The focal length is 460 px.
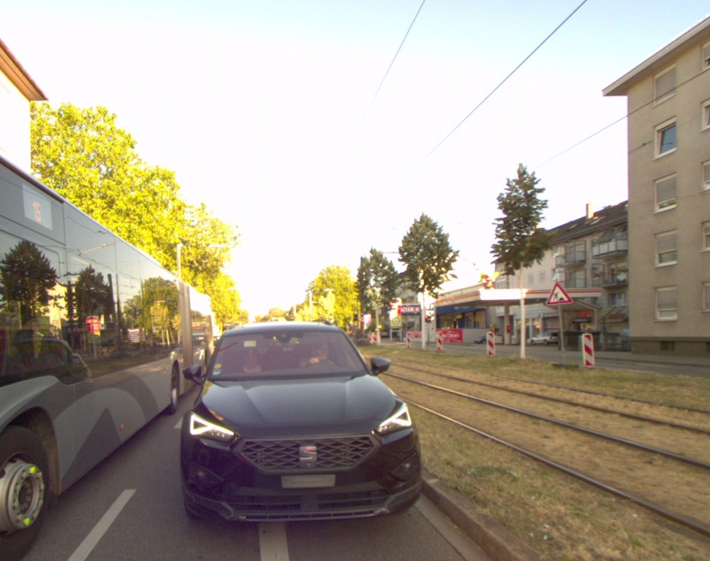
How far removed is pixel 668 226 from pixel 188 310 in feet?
82.0

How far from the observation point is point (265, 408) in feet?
11.7

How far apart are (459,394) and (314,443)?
9.45 m

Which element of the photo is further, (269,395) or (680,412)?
(680,412)

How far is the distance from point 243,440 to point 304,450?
430mm

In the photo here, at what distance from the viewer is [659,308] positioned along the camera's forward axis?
27.3 m

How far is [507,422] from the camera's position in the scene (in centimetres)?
836

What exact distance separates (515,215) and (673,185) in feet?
40.1

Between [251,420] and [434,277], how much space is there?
2517cm

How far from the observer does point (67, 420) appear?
3.40 metres

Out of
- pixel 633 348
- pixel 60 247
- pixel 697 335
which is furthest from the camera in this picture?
pixel 633 348

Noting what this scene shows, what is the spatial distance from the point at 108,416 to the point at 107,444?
1.02ft

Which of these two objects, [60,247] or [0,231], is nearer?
[0,231]

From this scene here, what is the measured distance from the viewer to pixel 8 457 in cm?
256

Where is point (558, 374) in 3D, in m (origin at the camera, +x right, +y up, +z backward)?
(6.09, -3.07, -16.15)

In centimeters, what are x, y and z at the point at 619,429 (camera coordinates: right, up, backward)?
(397, -240, -816)

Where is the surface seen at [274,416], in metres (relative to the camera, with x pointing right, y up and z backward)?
(-0.64, -1.03, -3.35)

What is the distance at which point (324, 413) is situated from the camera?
11.4ft

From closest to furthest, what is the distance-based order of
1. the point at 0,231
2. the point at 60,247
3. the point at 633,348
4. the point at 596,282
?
the point at 0,231
the point at 60,247
the point at 633,348
the point at 596,282

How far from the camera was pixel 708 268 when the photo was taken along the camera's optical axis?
25.0 metres

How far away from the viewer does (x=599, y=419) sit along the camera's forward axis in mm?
8992

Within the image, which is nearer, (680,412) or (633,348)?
(680,412)

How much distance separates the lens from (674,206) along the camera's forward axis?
27050 mm
